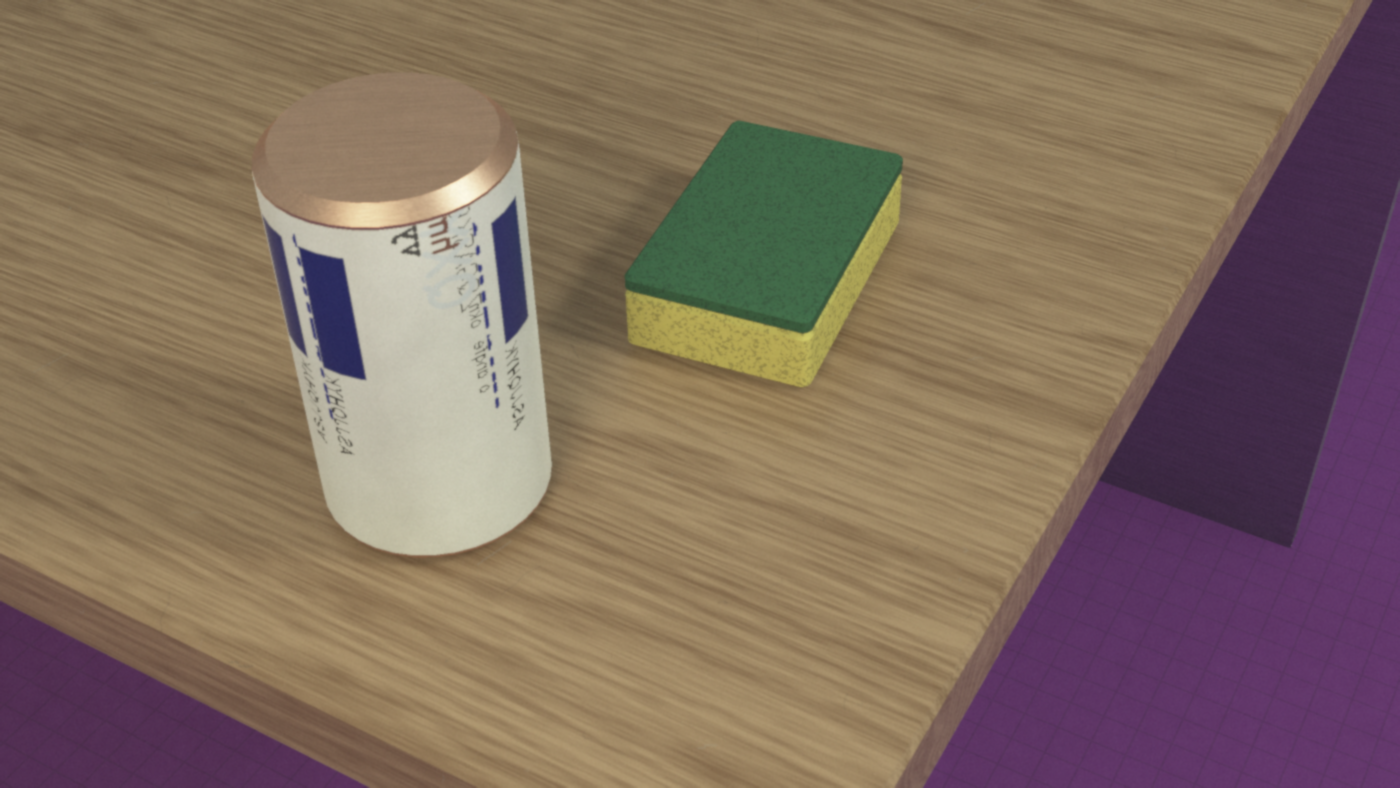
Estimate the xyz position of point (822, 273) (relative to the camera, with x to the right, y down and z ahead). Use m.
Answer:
(0.038, -0.037, 0.549)

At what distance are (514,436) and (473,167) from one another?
85 millimetres

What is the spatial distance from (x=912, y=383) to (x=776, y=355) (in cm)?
4.4

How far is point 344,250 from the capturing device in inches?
16.78

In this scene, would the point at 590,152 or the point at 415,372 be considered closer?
the point at 415,372

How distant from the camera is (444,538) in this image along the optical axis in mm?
493

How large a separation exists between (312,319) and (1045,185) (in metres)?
0.29

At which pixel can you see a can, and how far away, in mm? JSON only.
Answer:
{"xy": [409, 308], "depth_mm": 438}

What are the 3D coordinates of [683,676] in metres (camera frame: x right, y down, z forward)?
(-0.004, 0.074, 0.469)

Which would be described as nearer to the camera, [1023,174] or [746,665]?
[746,665]

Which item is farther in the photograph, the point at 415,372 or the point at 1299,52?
the point at 1299,52

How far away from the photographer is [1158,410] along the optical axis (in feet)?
4.28

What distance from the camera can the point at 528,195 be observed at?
632 mm

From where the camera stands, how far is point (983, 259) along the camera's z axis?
0.60 metres

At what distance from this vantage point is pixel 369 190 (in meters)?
0.42

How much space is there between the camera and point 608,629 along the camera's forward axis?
482 mm

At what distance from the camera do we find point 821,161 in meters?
0.59

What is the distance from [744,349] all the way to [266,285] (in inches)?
6.56
